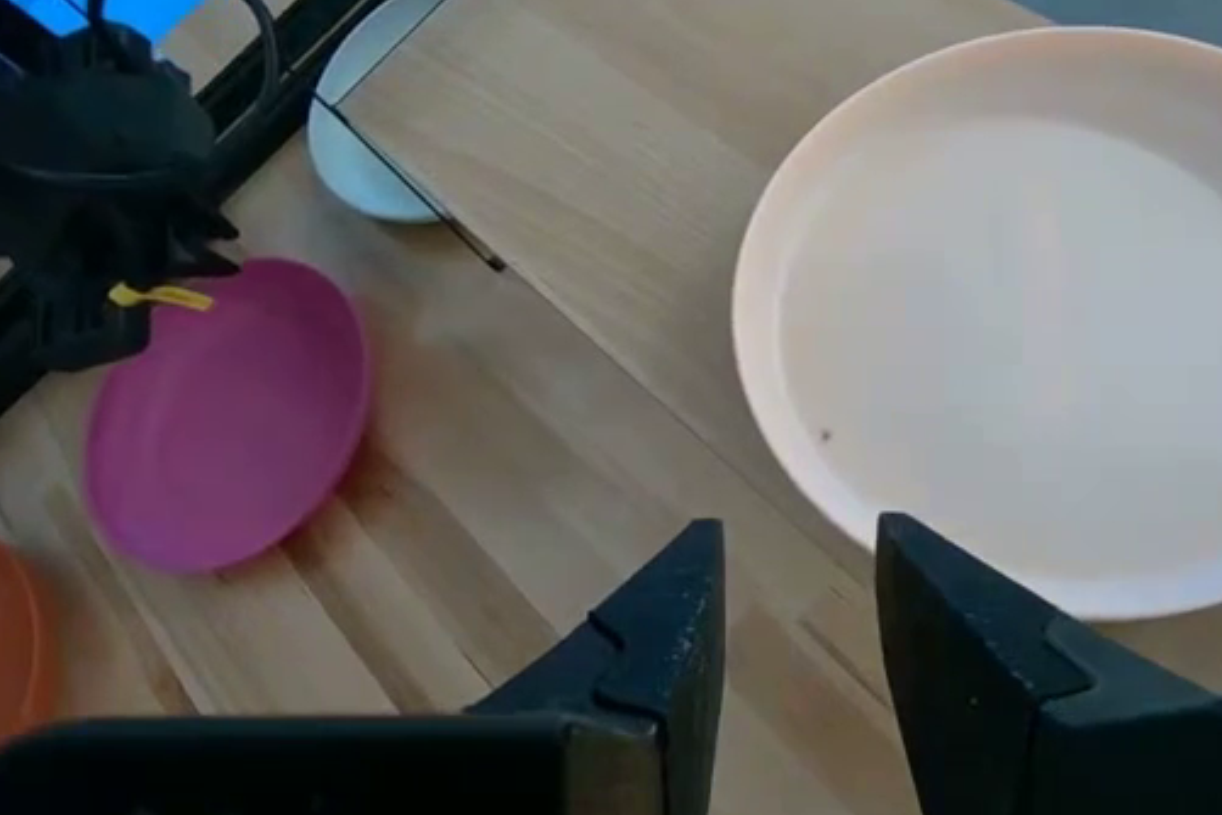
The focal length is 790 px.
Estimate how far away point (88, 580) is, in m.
0.479
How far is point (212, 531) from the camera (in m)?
0.464
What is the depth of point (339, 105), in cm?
35.1
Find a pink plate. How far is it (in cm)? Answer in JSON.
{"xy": [227, 426], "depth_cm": 48.9}
